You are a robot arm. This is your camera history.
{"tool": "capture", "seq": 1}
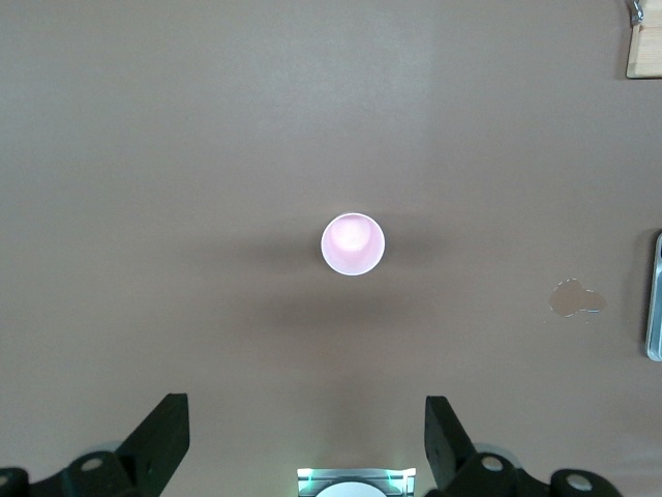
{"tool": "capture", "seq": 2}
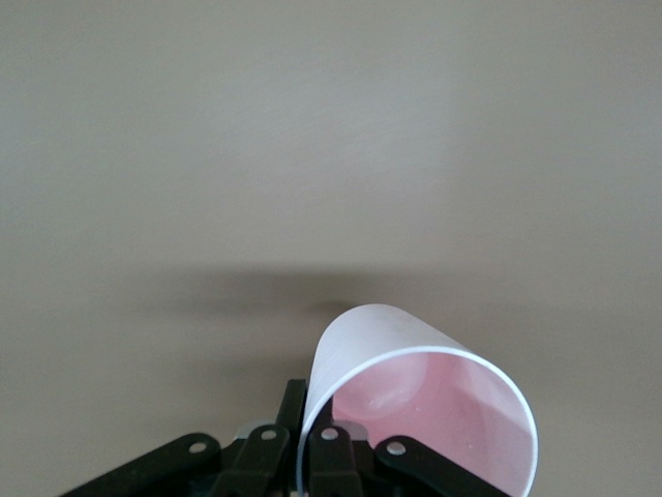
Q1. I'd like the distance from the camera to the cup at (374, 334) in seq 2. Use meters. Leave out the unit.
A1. 0.151

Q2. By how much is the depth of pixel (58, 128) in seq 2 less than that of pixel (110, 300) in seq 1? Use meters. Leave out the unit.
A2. 0.336

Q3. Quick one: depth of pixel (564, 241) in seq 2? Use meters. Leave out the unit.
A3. 0.269

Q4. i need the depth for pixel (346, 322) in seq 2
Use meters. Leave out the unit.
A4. 0.193

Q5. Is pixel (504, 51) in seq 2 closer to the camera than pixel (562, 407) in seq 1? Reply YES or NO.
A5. YES.

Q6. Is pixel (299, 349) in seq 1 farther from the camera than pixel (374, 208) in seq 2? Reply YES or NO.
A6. YES.

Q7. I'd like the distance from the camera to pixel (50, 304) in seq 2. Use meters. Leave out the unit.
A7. 0.264

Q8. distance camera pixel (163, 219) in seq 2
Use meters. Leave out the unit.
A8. 0.259

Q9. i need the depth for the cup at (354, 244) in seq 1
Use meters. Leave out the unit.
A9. 0.562

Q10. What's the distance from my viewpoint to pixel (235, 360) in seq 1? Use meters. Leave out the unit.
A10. 0.610

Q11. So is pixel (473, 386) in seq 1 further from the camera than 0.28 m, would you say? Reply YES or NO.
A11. YES.

